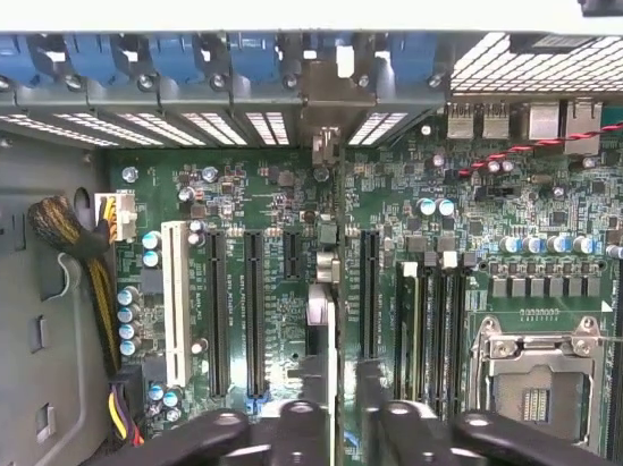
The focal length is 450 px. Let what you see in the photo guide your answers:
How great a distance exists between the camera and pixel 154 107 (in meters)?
0.131

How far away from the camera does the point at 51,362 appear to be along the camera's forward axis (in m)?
0.191

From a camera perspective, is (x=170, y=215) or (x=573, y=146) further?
(x=170, y=215)

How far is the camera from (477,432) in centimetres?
9.6

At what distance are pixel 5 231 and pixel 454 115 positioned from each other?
7.84 inches

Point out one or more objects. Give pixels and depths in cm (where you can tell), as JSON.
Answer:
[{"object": "motherboard", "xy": [281, 307], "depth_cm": 24.1}, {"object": "thin card", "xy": [333, 389]}]

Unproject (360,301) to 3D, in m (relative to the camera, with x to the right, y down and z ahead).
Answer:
(0.026, 0.037, 0.239)

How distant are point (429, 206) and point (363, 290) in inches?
2.21

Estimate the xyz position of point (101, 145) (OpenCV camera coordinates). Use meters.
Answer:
(-0.101, -0.042, 0.215)

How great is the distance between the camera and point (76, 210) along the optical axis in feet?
0.709

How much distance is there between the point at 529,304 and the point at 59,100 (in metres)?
0.237

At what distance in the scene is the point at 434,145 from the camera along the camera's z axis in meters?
0.235

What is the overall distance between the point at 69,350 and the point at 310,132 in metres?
0.149

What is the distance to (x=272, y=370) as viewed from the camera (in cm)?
24.3

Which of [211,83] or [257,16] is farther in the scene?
[211,83]

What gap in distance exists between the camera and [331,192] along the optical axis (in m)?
0.236

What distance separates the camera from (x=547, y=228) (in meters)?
0.240

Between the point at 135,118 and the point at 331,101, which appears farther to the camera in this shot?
the point at 135,118
